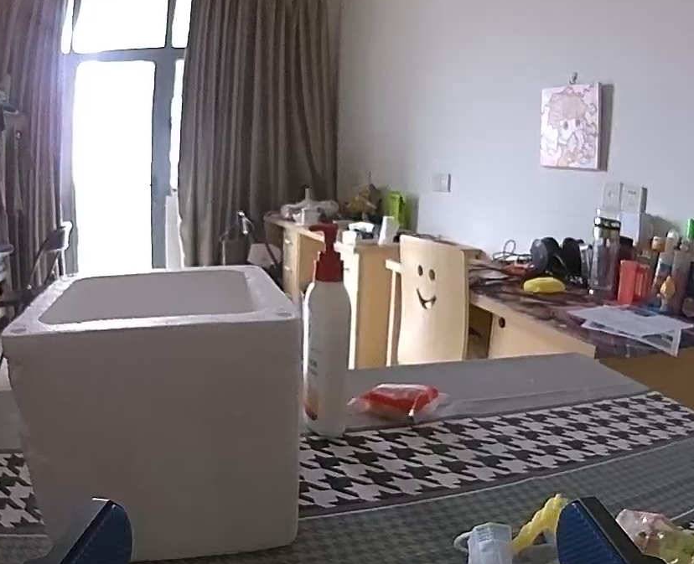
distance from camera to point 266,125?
The depth is 376.4cm.
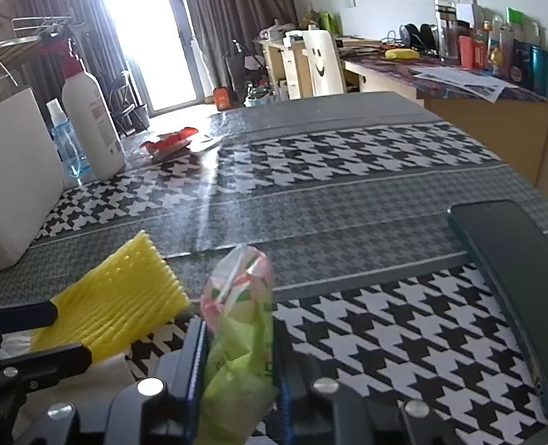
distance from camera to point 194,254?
The depth is 21.0cm.
